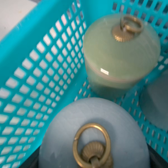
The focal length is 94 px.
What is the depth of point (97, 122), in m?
0.065
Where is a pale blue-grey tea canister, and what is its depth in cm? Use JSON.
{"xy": [93, 123], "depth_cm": 6.2}
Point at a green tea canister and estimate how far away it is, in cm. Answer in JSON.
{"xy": [120, 55], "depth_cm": 8.6}
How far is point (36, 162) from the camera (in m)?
0.060
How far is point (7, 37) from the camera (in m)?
0.078
